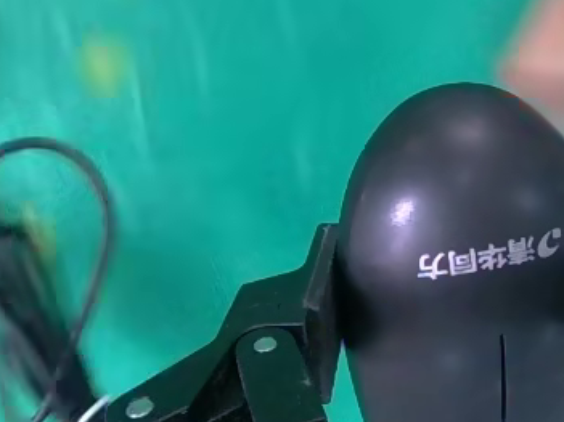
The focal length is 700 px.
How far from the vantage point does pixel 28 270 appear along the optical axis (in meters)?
0.23

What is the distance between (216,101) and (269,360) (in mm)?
128

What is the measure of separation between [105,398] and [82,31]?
0.377 ft

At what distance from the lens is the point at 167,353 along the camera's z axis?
0.804ft

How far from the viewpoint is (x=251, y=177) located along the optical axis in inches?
9.24

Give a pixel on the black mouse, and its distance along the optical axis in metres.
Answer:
(478, 323), 0.129 metres

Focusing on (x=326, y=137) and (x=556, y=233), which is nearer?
(x=556, y=233)

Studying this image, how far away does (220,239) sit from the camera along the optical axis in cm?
23.8

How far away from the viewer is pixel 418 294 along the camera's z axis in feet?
0.43

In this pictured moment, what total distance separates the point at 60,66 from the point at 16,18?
1.6cm

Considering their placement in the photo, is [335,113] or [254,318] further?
[335,113]

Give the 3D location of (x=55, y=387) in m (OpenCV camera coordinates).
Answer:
(-0.069, 0.056, 0.238)

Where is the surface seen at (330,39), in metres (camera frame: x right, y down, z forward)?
(0.016, -0.055, 0.228)

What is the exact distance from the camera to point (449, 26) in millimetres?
235

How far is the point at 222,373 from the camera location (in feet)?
0.38

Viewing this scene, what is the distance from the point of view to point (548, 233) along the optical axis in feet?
0.42

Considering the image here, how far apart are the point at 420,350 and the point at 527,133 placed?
0.155 ft
